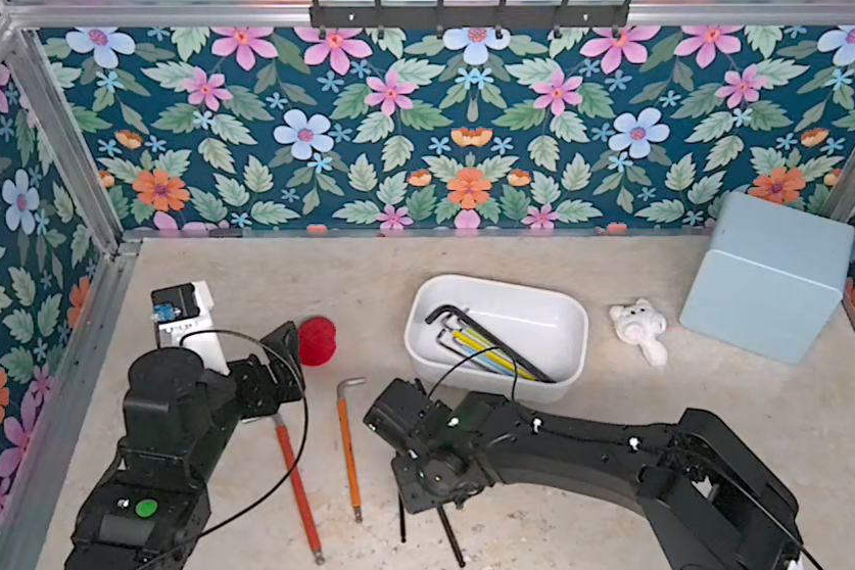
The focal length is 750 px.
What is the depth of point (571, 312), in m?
1.059
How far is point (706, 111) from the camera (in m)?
1.096
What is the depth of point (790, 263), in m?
0.978
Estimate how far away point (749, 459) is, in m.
0.563
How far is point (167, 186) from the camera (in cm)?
119.3
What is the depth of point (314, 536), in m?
0.905
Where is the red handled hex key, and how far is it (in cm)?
(296, 475), 95.4 cm
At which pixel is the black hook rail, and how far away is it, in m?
(375, 14), 0.939 m
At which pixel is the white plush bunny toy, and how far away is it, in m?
(638, 325), 1.063 m
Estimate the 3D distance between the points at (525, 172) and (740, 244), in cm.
34.3
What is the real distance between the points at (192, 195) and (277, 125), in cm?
20.3
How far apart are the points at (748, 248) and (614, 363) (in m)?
0.236
